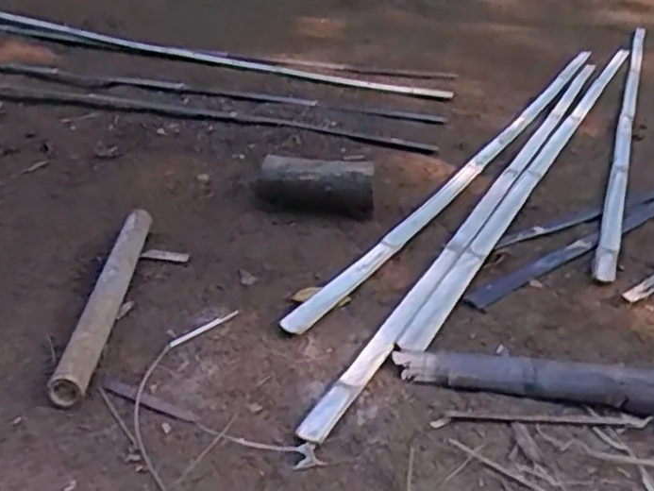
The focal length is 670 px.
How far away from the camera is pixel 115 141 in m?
2.18

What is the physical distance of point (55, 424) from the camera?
3.440 ft

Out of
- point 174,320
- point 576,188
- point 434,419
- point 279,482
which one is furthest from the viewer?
point 576,188

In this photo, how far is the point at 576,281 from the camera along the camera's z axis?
1.47 meters

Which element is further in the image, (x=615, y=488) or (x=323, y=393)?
(x=323, y=393)

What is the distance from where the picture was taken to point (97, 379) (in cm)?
113.7

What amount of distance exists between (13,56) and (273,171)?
1444 mm

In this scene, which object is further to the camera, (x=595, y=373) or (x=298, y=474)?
(x=595, y=373)

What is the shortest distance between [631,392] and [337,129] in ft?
4.21

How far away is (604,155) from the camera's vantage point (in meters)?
2.10

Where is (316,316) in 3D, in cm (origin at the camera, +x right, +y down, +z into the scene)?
(-2.0, 13.9, 131.4)

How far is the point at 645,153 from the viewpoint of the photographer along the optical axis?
213.7 centimetres

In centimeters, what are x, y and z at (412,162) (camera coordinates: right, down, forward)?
(26.3, -25.3, 205.7)

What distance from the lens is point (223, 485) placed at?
0.95m

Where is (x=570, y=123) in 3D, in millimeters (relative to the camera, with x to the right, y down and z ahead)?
(848, -426, 2342)

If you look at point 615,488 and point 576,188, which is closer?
point 615,488

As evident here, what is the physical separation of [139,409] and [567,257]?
3.335ft

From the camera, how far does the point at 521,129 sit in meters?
2.25

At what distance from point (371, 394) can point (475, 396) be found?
175 millimetres

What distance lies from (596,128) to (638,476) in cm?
157.0

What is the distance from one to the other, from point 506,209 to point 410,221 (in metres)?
0.28

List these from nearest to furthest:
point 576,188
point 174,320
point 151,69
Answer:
point 174,320 < point 576,188 < point 151,69

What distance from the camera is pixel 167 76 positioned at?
2.54 metres
